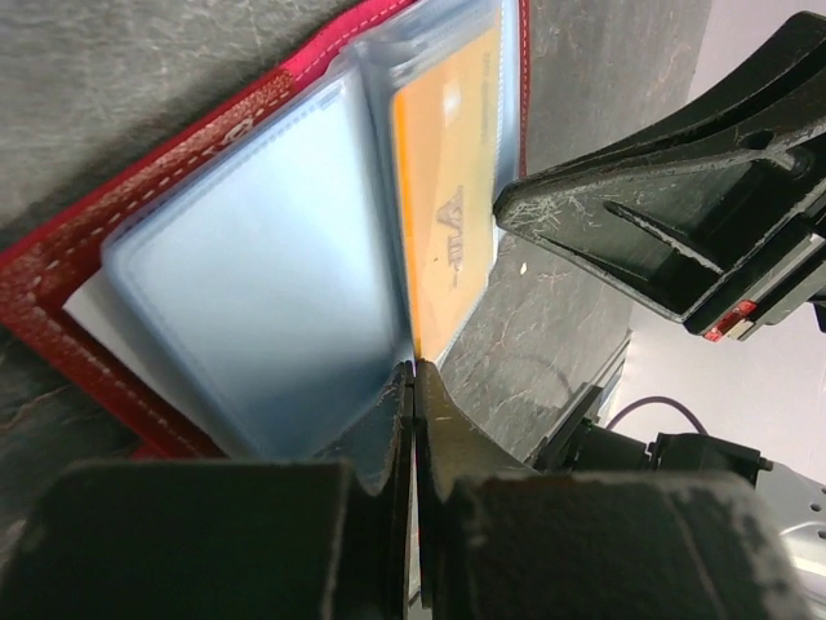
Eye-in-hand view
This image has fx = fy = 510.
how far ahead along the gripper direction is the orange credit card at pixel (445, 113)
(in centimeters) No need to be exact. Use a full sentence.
The approach depth from the fingertips to the orange credit card at pixel (445, 113) is about 3 cm.
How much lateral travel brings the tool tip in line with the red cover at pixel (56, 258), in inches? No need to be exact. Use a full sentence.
Lining my fingers up with the red cover at pixel (56, 258) takes a sideways move of 2 in to the left.
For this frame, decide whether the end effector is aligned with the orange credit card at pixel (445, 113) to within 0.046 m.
No
